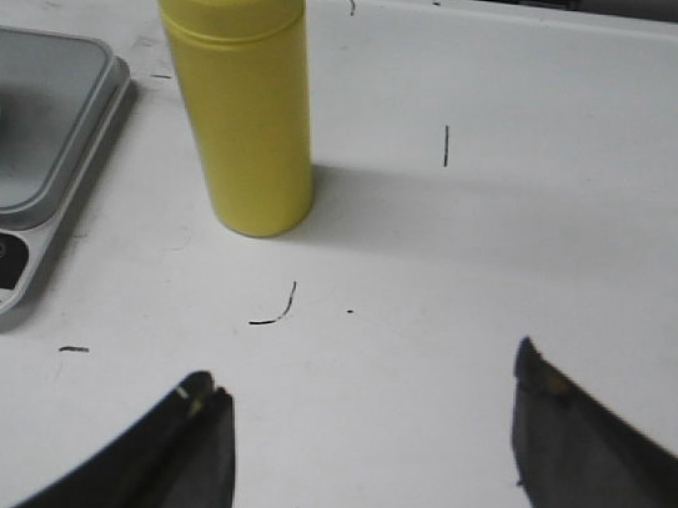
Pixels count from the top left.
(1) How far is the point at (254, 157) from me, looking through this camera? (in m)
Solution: roughly 0.315m
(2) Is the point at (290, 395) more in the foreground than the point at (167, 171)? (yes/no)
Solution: yes
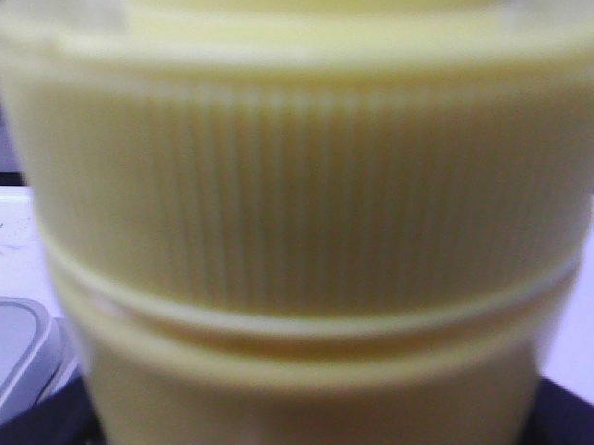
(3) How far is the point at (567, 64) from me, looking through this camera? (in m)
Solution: roughly 0.119m
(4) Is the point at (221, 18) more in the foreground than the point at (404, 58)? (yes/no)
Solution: no
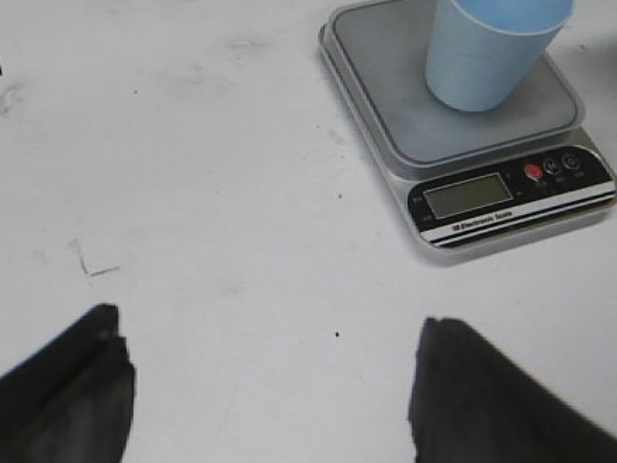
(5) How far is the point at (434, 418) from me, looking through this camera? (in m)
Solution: roughly 0.113m
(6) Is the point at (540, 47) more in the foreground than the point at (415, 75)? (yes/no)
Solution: yes
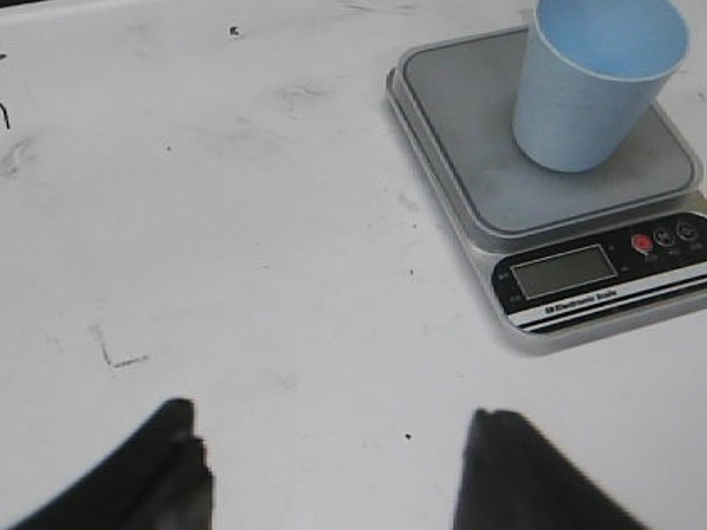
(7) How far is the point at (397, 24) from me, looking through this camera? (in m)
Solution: roughly 0.566m
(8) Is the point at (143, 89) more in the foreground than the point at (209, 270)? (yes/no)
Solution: no
